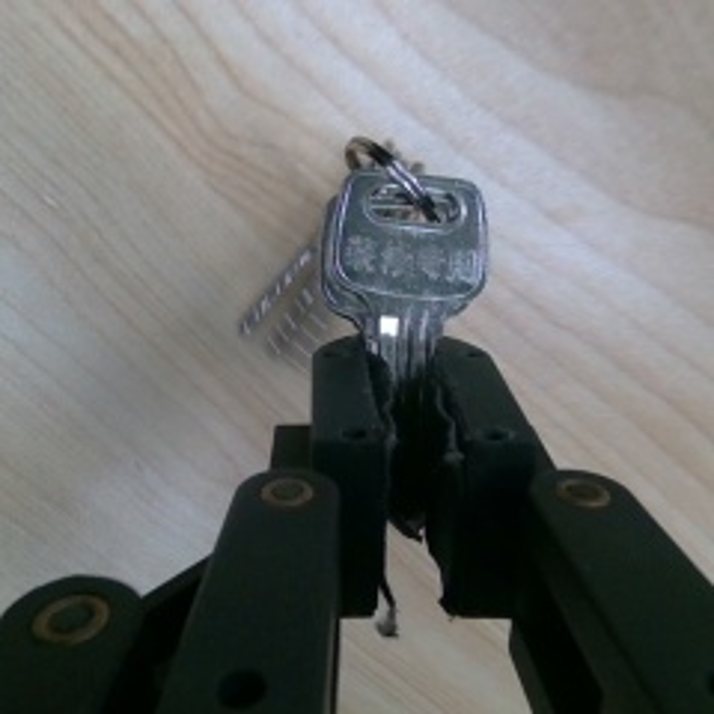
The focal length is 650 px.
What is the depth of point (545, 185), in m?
0.144
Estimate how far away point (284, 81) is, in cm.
13.2
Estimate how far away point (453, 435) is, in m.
0.086
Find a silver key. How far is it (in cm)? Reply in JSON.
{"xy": [403, 260], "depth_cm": 10.2}
